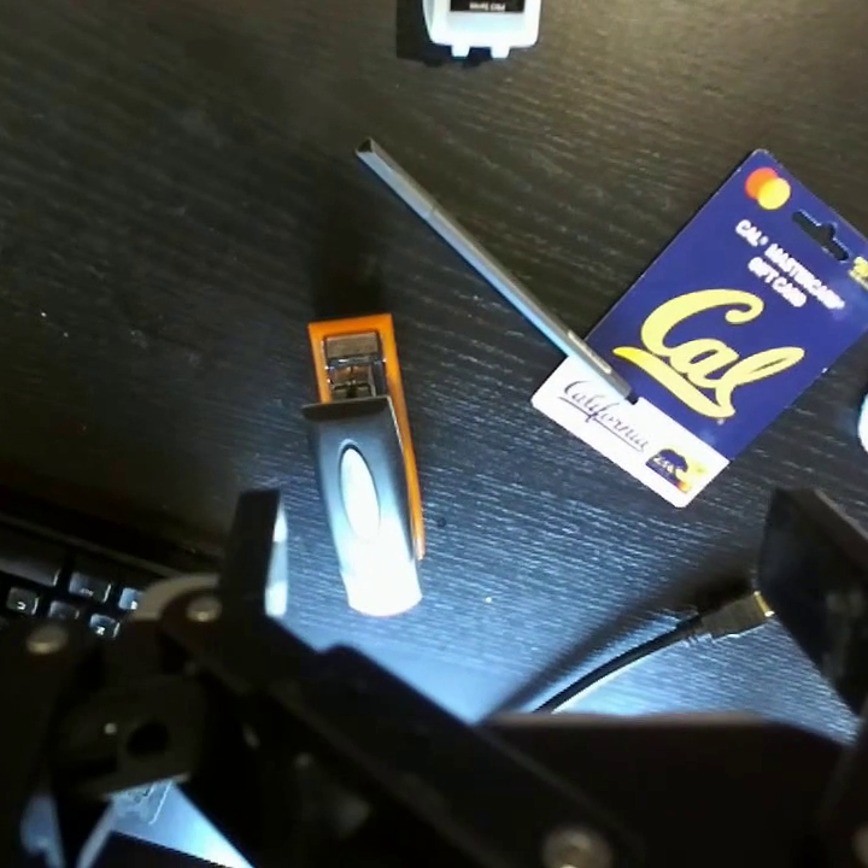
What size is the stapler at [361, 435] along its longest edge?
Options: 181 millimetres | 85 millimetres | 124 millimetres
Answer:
124 millimetres
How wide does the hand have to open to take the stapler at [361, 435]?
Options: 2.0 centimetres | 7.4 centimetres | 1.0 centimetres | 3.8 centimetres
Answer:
3.8 centimetres
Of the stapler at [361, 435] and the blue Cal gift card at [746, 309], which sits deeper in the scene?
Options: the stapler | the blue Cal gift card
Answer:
the blue Cal gift card
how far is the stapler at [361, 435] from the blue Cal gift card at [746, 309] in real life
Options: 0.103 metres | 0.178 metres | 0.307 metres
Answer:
0.178 metres
